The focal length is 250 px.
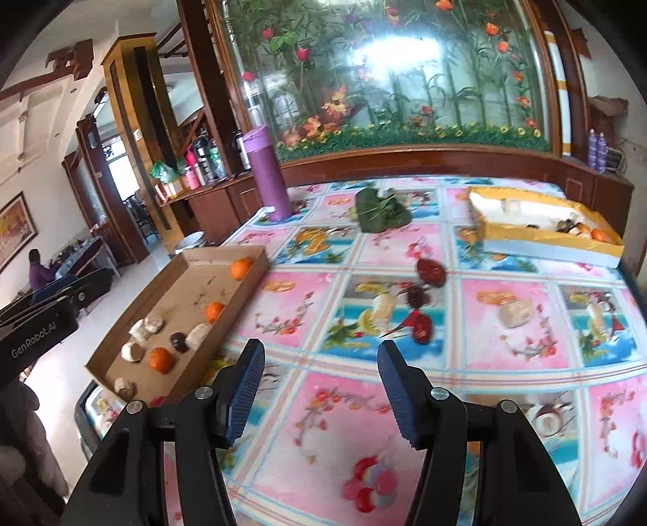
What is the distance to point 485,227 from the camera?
272 millimetres

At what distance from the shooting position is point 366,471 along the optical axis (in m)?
0.140

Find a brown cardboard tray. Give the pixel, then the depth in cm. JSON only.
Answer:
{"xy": [178, 267], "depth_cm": 43.2}

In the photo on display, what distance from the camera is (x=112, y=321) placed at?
1909 mm

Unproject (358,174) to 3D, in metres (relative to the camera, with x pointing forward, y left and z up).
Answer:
(1.256, -0.208, 0.569)

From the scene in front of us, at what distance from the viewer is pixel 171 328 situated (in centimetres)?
31.4

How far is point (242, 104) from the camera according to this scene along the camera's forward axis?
120.2 centimetres

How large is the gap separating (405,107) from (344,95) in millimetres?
326

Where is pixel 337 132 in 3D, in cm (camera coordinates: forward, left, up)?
(121.2, -10.0, 81.6)

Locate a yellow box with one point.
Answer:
[546, 242]

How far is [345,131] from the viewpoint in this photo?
120.1 centimetres

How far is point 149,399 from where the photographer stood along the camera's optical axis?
0.724 ft

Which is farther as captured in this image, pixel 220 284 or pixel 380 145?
pixel 380 145

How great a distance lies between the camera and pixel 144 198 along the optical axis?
6.149ft

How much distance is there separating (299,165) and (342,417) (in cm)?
139.1

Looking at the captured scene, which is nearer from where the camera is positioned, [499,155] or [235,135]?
[499,155]

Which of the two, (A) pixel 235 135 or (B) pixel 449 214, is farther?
(A) pixel 235 135

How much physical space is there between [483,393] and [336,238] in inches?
13.02

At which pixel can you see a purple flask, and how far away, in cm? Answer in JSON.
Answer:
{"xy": [269, 173], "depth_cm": 49.6}

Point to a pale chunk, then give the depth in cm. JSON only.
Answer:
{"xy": [515, 312], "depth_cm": 18.6}

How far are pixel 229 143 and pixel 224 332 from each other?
160.0 centimetres
